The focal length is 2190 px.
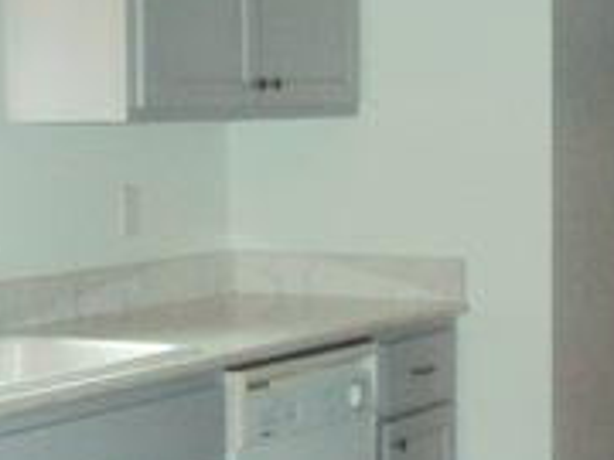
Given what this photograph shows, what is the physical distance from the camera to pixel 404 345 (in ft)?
16.0

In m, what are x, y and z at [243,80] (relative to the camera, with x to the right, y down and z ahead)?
(-0.14, -0.32, 4.72)

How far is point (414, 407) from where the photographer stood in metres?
4.94

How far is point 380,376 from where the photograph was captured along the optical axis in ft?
15.6

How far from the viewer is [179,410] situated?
13.1ft

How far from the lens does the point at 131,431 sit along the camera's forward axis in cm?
384

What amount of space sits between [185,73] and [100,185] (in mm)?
464

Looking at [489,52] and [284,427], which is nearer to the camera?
[284,427]

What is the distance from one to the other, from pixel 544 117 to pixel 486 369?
61 centimetres

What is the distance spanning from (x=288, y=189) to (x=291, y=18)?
0.56m

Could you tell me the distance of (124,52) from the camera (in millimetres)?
4319

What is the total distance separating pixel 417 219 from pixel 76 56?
3.76 feet

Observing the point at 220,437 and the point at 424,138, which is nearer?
the point at 220,437

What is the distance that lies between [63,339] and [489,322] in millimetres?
1207

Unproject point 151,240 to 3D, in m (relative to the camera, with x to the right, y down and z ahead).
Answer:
(-0.36, 0.02, 5.07)

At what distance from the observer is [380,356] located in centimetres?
474

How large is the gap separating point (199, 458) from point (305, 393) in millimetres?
378

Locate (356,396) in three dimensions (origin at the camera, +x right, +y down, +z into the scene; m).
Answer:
(0.10, 0.35, 4.58)

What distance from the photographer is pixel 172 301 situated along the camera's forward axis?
5.10 m

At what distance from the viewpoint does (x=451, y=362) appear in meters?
5.13
